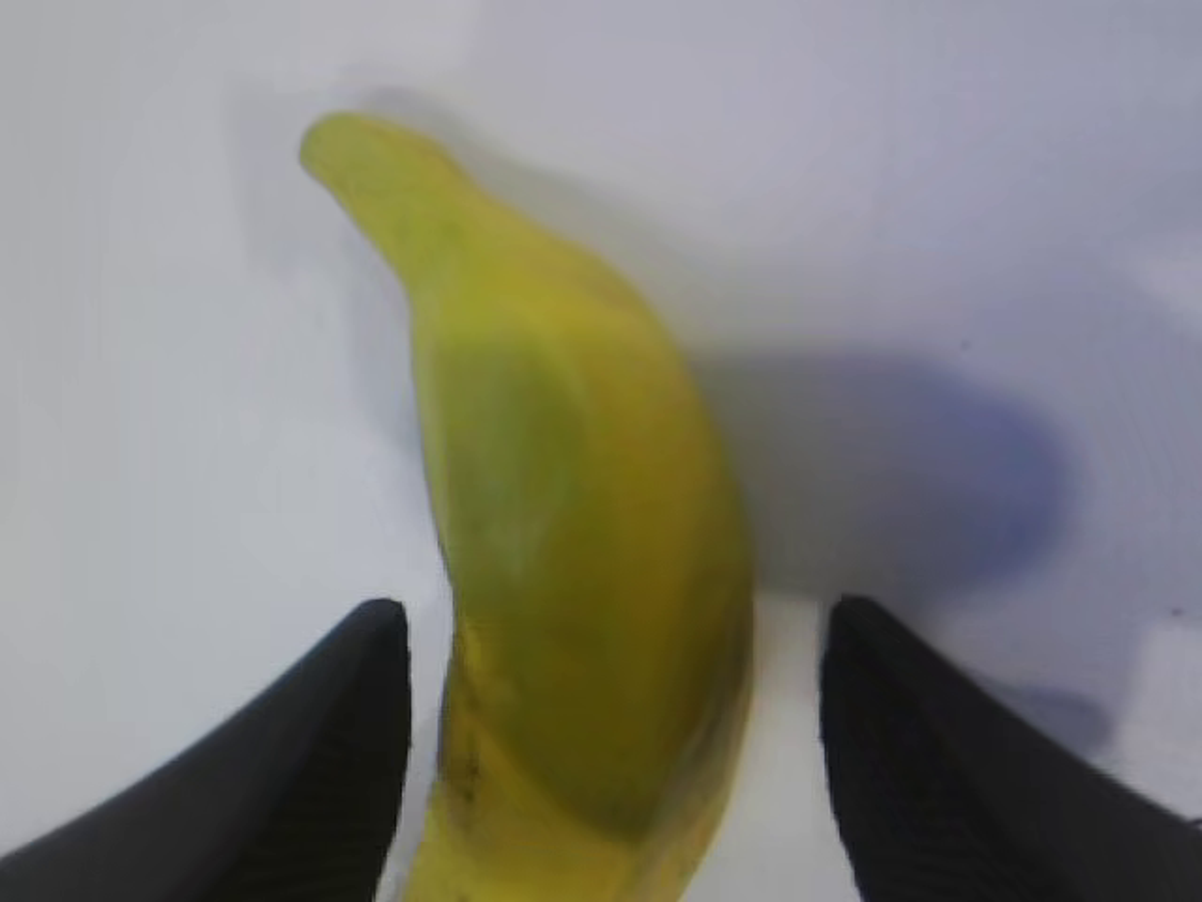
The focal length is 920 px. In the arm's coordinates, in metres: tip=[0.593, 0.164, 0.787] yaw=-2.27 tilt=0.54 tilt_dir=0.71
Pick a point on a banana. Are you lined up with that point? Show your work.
Banana: at (564, 564)
Going straight down, the gripper lands at: (619, 663)
Error right in the image: about 0.003 m
Error up in the image: about 0.022 m
Image right, in the arm's axes = (cos(yaw), sin(yaw)) = (cos(-2.27), sin(-2.27)) = (-0.644, -0.765)
Image up, in the arm's axes = (-sin(yaw), cos(yaw)) = (0.765, -0.644)
Move = error right * image right + error up * image up = 0.003 * (-0.644, -0.765) + 0.022 * (0.765, -0.644) = (0.015, -0.016) m
Goal = tip + move = (0.593, 0.164) + (0.015, -0.016) = (0.608, 0.148) m
Distance to move = sqrt(0.015^2 + (-0.016)^2) = 0.022 m
Lined up (within 0.02 m)? 0.022 >= 0.02, so no
